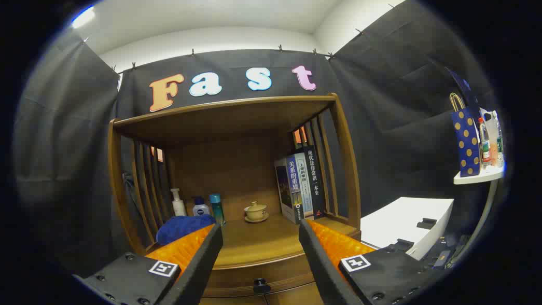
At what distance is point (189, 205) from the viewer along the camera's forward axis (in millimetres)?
611

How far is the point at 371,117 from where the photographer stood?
1.28m

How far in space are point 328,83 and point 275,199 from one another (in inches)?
64.15

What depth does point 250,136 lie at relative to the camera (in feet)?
2.29

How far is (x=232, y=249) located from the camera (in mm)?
376

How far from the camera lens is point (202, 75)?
1314 millimetres

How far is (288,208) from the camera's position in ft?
1.84

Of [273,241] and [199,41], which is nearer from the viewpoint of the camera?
[273,241]

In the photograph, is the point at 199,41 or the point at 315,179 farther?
the point at 199,41

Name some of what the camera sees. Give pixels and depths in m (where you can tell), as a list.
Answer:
- blue cloth (181, 227): 0.425 m
- lidded teacup (256, 211): 0.576 m
- countertop (253, 245): 0.394 m
- dark round drawer knob (261, 286)

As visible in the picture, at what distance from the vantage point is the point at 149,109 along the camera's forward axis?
1111mm

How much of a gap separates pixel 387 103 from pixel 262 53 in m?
1.38

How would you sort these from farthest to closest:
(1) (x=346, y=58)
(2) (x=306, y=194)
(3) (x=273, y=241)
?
(1) (x=346, y=58) → (2) (x=306, y=194) → (3) (x=273, y=241)

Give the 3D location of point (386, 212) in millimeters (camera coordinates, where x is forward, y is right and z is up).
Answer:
(669, 601, -345)

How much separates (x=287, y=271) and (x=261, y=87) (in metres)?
1.54

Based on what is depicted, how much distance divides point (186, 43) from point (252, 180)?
202.5cm

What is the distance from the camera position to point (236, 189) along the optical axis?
0.67 m

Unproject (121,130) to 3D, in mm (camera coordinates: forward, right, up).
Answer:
(312, -388, 71)
